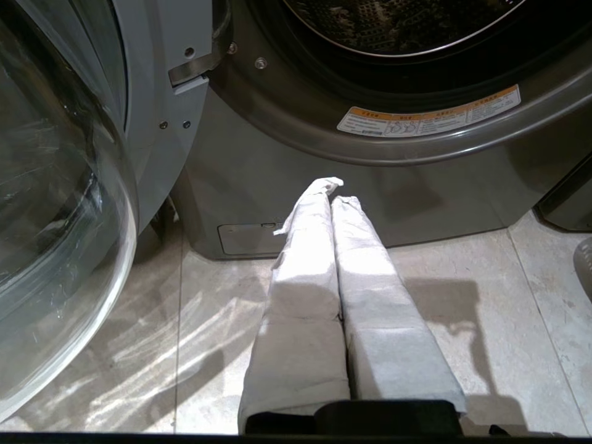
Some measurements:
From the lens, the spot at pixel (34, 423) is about 607 mm away.
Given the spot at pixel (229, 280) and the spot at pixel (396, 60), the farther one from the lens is the spot at pixel (229, 280).
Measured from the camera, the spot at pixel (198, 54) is 300 mm away.
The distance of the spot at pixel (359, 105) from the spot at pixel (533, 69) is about 214 mm.
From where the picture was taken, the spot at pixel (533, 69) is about 488 mm away.
